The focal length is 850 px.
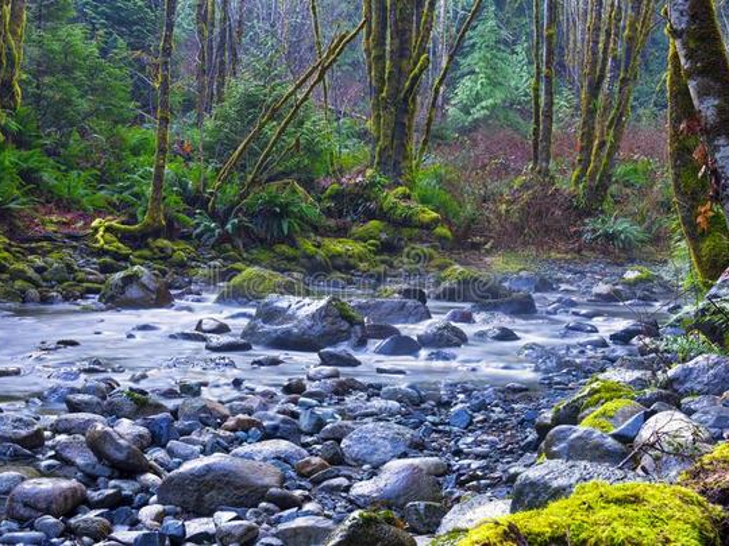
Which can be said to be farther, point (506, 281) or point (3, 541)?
point (506, 281)

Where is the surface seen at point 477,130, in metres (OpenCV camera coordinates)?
(4.87, -6.19, 36.65)

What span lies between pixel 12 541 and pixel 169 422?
1.87 m

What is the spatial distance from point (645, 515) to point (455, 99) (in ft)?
123

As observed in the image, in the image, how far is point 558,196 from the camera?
62.2 feet

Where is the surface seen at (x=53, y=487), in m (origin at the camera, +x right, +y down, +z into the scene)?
(-1.54, 1.06, 4.17)

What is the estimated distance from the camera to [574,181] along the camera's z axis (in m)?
20.3

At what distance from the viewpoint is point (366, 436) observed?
213 inches

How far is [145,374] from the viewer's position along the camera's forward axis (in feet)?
25.3

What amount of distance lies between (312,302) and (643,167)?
16209 millimetres

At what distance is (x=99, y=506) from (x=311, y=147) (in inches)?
542

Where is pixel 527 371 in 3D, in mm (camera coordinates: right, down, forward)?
(1604, 972, 8362)

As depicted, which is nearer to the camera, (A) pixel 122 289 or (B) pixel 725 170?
(B) pixel 725 170

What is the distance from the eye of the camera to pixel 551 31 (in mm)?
19440

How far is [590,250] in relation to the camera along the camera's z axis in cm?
1862

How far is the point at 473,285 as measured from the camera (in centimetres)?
1368

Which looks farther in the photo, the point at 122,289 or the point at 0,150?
the point at 0,150

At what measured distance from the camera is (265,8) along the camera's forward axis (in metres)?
45.8

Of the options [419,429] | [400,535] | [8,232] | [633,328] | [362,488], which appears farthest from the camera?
[8,232]

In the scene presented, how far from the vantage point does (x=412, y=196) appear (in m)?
18.4

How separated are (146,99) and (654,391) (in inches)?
1022

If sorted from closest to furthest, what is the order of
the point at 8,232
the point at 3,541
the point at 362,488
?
the point at 3,541 < the point at 362,488 < the point at 8,232

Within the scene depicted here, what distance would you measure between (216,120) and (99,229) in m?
4.92
